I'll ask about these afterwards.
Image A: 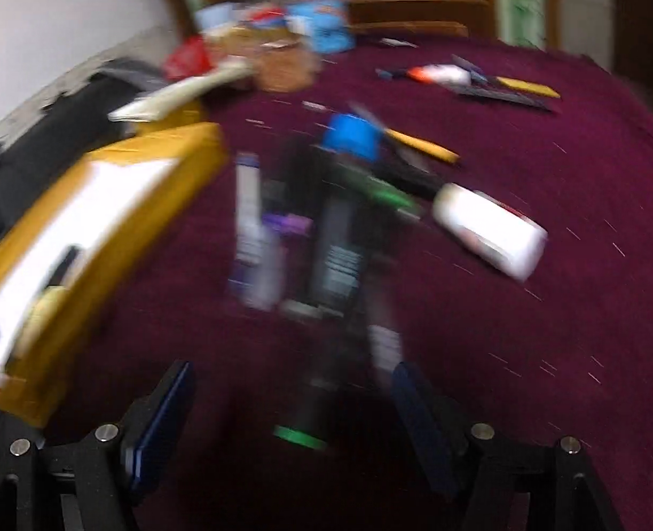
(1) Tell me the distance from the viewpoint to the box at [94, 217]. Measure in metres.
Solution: Somewhere near 0.293 m.
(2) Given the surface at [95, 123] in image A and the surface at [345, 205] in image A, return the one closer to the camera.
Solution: The surface at [345, 205] in image A sits closer.
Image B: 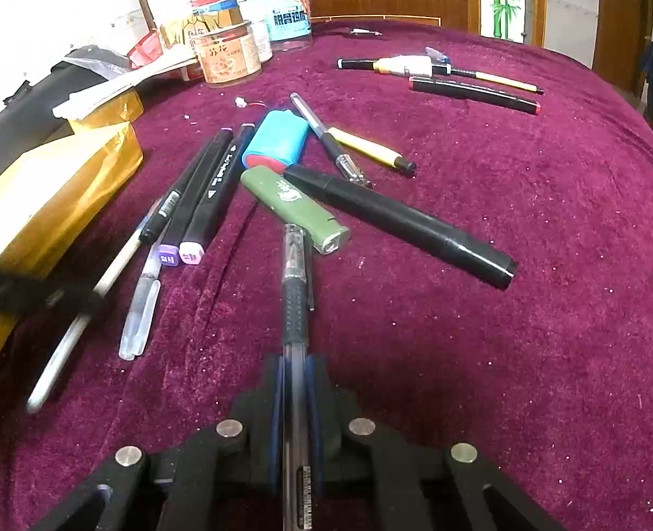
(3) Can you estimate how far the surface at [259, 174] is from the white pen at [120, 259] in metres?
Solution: About 0.099 m, straight-line.
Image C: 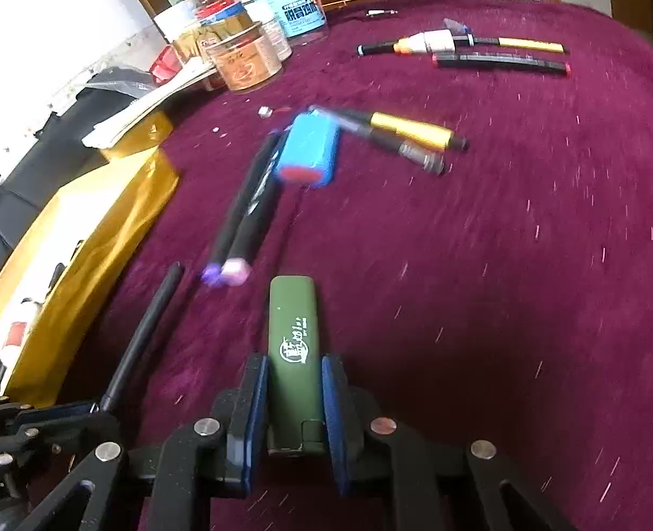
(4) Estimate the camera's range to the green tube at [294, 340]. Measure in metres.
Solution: Estimated at 0.129 m.
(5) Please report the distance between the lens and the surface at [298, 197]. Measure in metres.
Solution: 0.211 m, roughly.
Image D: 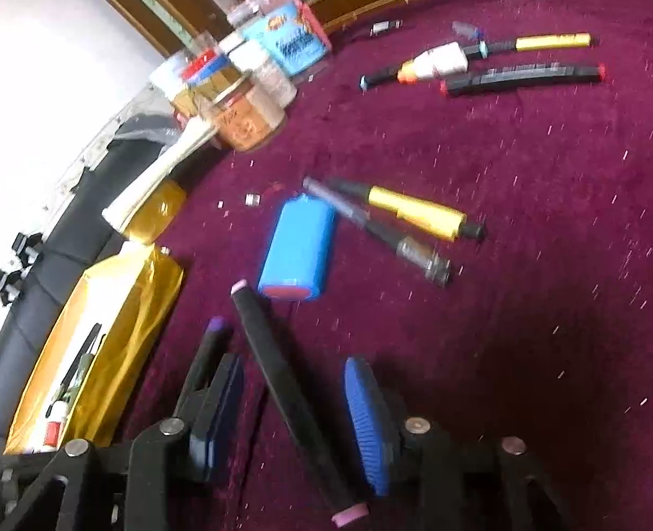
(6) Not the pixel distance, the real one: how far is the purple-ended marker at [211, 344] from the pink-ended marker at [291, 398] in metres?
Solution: 0.081 m or so.
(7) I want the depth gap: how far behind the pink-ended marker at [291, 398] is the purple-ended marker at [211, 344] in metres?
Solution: Around 0.056 m deeper.
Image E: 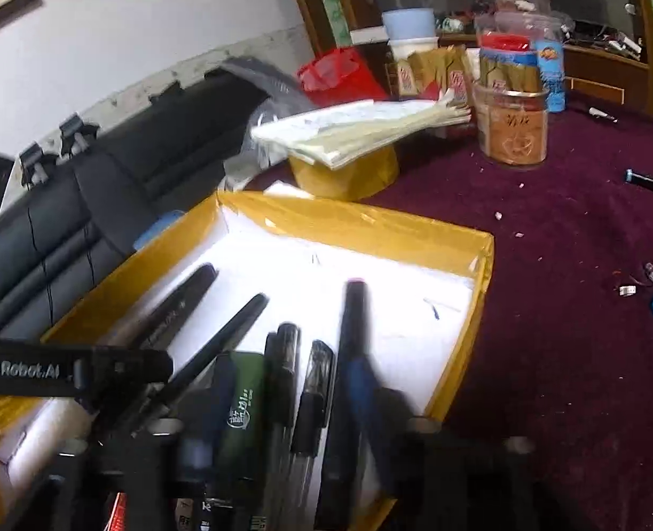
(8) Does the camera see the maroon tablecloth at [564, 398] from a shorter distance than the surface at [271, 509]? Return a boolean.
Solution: false
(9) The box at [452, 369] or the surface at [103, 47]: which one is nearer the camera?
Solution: The box at [452, 369] is closest.
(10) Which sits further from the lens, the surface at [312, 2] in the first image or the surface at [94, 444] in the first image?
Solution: The surface at [312, 2] in the first image is further away.
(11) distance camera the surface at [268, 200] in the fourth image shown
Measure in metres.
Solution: Close to 0.285 m.
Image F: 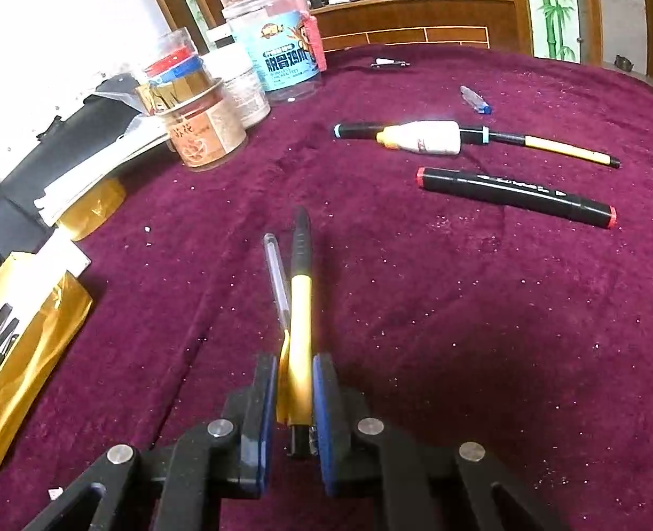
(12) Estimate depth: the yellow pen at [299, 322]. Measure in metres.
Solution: Approximately 0.137 m.
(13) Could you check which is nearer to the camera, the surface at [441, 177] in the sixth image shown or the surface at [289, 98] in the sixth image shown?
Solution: It's the surface at [441, 177] in the sixth image shown.
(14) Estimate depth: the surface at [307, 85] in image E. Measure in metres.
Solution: Its depth is about 1.030 m.
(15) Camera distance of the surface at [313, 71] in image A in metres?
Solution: The depth is 0.447 m.
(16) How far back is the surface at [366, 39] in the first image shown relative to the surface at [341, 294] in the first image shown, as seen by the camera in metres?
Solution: The surface at [366, 39] in the first image shown is 0.439 m farther back.
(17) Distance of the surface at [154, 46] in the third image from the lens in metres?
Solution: That's 1.380 m.
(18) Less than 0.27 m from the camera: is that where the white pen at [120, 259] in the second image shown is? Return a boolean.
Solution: true
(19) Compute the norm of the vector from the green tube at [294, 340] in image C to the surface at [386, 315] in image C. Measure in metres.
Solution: I'd say 0.043 m.
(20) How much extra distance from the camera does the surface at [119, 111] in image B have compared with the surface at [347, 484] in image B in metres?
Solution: 0.273 m, approximately.
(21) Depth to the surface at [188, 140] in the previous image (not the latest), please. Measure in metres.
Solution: Around 1.056 m.
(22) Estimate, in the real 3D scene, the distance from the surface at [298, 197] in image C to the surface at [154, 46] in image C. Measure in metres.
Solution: That's roughly 1.935 m.
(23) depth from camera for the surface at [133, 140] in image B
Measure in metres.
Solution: Maybe 0.243 m.
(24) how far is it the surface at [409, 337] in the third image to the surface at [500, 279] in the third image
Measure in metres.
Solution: ~0.050 m
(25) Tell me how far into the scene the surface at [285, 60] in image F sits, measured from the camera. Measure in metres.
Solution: Around 0.372 m.
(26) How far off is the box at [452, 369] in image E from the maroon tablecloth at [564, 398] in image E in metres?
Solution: Best guess: 0.079 m.
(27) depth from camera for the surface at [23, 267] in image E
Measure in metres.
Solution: Close to 0.689 m.
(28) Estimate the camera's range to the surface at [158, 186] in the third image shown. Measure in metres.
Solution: About 0.256 m.
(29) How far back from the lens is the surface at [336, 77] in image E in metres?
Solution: I'd say 0.969 m.
